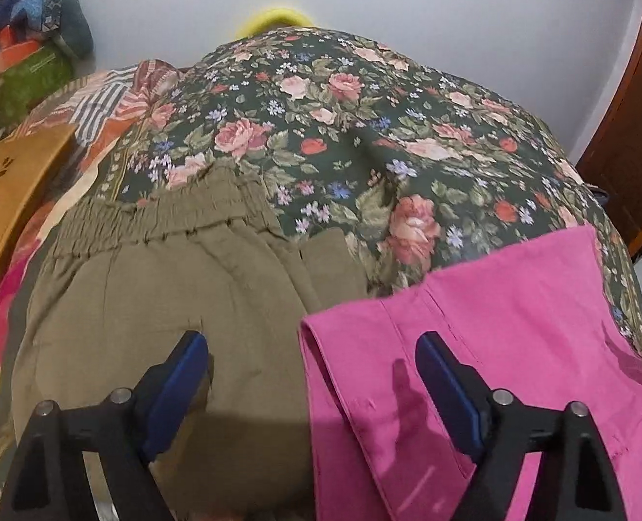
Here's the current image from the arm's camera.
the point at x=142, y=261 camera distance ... 5.9 inches
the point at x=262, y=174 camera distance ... 10.7 inches
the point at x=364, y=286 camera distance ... 7.3 inches
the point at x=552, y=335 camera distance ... 5.9 inches
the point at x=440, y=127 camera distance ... 13.0 inches
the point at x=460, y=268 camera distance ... 6.9 inches
